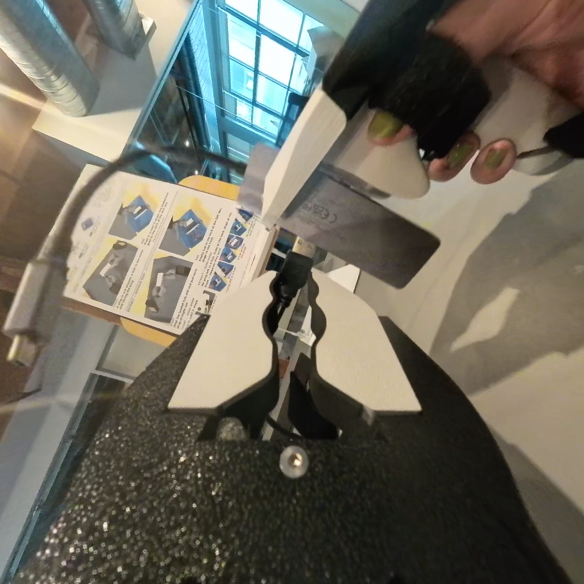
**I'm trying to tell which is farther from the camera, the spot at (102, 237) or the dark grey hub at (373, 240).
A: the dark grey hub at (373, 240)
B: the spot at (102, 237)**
B

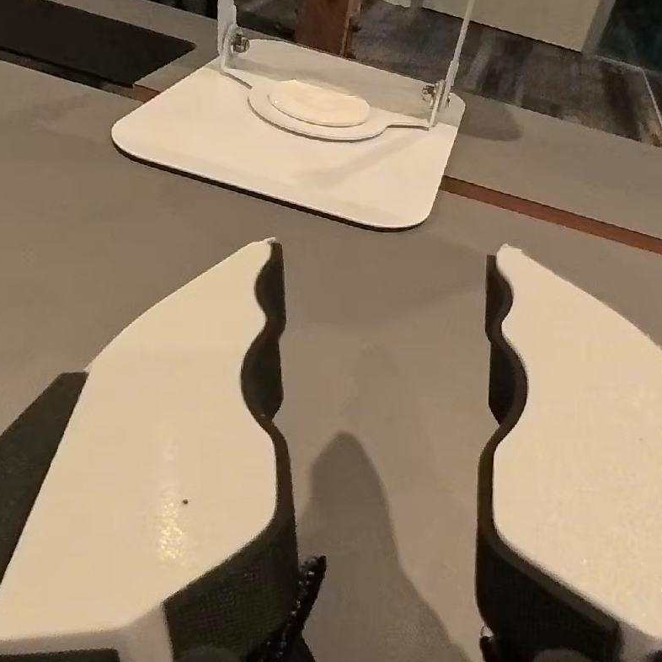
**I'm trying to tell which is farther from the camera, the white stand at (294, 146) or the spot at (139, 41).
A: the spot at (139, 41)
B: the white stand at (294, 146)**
A

